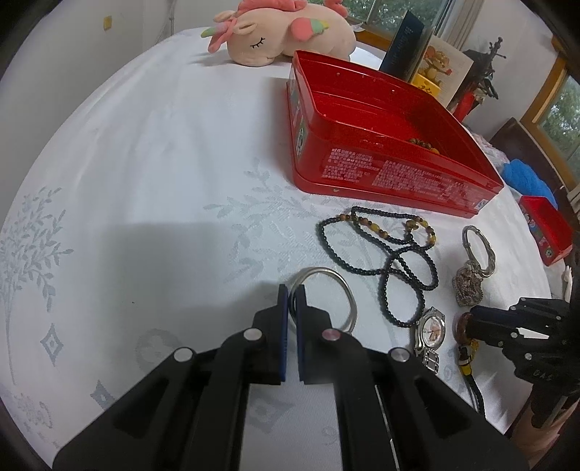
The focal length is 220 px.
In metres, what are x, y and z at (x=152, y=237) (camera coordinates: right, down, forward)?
(-0.097, -0.001, 0.135)

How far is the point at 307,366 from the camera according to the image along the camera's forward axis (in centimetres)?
6.9

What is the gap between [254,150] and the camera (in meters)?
0.19

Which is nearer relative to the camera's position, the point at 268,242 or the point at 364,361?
the point at 364,361

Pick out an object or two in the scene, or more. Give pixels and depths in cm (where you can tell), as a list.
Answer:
- white tablecloth (144, 163): 16.6 cm
- thin silver bangle (346, 290)
- pink plush toy (283, 30)
- open red tin (381, 144): 13.5 cm
- beaded bracelet (424, 143)

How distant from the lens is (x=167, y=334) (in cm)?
10.8

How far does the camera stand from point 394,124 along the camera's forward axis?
0.29 meters

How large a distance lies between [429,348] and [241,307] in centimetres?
13.4

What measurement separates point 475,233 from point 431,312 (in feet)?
0.51

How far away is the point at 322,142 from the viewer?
137mm

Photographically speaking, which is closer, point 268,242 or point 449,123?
point 268,242

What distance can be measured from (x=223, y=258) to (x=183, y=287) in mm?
32

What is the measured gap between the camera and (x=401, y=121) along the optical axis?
1.014 feet

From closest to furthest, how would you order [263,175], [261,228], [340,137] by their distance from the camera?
[340,137] < [261,228] < [263,175]

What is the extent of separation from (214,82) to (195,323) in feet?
1.08

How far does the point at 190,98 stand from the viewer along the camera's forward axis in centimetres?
23.2

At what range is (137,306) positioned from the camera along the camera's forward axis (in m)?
0.11

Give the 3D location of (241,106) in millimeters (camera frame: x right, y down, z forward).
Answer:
(-60, -160, 232)
